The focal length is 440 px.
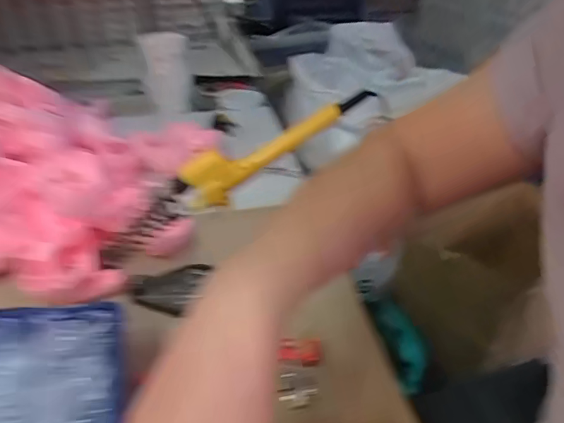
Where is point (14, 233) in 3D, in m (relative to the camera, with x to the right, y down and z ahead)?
(-0.267, 0.022, 0.439)

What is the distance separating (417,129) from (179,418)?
0.806ft

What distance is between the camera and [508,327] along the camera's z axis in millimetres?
737

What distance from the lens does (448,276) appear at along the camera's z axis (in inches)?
33.20

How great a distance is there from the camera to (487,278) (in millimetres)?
835

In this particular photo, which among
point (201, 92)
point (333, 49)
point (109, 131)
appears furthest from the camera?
point (333, 49)

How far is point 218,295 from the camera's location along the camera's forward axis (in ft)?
0.699

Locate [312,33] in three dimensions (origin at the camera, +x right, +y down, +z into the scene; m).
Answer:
(0.159, -0.912, 2.240)

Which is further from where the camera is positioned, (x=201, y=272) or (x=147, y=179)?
(x=147, y=179)

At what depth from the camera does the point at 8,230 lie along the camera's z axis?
1.441 ft

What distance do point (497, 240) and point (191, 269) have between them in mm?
625

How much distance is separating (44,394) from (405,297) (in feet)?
2.253

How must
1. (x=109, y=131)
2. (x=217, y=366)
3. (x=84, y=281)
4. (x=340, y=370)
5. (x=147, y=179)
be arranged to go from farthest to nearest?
1. (x=109, y=131)
2. (x=147, y=179)
3. (x=84, y=281)
4. (x=340, y=370)
5. (x=217, y=366)

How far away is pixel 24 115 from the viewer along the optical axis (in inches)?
20.42

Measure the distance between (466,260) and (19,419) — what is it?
2.505ft

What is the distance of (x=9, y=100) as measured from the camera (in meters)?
0.550

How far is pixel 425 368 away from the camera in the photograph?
0.764m

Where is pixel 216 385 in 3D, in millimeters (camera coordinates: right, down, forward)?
(-29, 76, 194)

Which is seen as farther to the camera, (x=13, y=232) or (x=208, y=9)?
(x=208, y=9)

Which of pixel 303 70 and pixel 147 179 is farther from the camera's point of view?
pixel 303 70

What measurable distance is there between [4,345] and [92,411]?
8.9 centimetres

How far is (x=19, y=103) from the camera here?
557 mm

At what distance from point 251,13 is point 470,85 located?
238.2 centimetres
